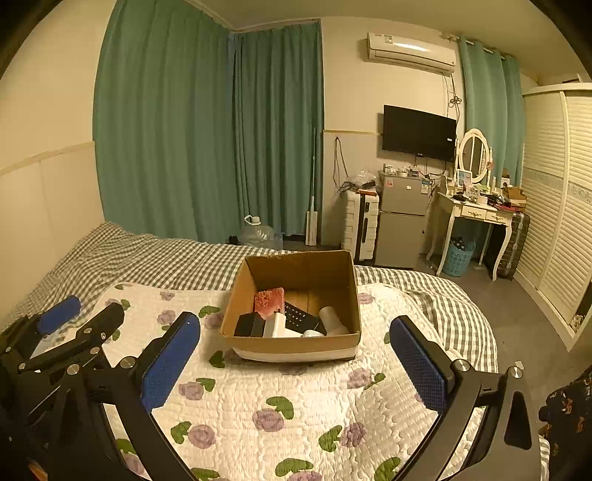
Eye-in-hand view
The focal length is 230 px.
(1) distance from the white cylinder at (x=331, y=318) to the black block at (x=250, y=326) (centimetres)?
Solution: roughly 15.1 centimeters
(2) For the black block at (x=250, y=326) and the floral quilt at (x=289, y=400), which is farther from the camera?
Solution: the black block
(3) Is it the cardboard box at (x=296, y=273) or the white cylinder at (x=331, y=318) that's farther from the camera?
Solution: the cardboard box
(4) What's the range from the camera to pixel (x=159, y=115) (centimetres)?
Solution: roughly 113.7 centimeters
(5) Camera distance of pixel (x=252, y=390) (centimetres)?
Solution: roughly 31.8 centimeters
(6) In terms of distance from the camera, by what margin does pixel (x=476, y=163) exceed pixel (x=326, y=268) (centimetres)?
Solution: roughly 109.3 centimeters
